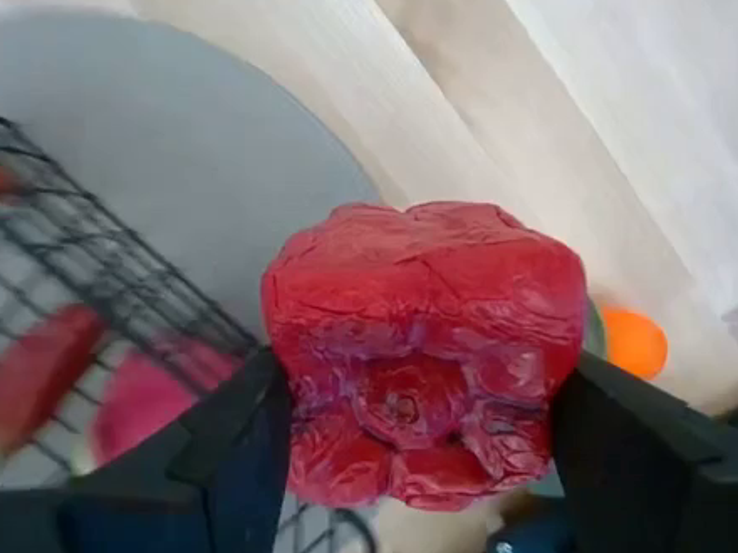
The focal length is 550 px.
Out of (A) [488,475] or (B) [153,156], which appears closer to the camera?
(A) [488,475]

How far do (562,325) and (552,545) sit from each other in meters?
0.257

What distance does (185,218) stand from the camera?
291mm

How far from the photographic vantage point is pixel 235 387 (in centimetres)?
8.2

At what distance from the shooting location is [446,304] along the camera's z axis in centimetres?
8.7

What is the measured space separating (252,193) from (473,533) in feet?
0.776

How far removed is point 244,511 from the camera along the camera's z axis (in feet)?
0.227

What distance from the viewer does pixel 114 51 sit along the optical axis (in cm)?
27.2

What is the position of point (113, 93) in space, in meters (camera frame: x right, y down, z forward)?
(-0.132, -0.095, 0.277)

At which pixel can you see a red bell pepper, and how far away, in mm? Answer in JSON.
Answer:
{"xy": [423, 351], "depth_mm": 91}

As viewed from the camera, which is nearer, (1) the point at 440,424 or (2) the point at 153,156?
(1) the point at 440,424

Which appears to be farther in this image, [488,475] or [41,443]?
[41,443]

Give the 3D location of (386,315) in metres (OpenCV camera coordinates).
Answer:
(0.003, 0.006, 0.087)

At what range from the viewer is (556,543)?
11.56 inches

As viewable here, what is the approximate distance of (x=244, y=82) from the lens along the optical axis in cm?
27.2

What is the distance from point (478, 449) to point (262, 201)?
8.53 inches

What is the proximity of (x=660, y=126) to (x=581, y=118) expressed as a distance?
0.037m

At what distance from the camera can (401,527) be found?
327mm
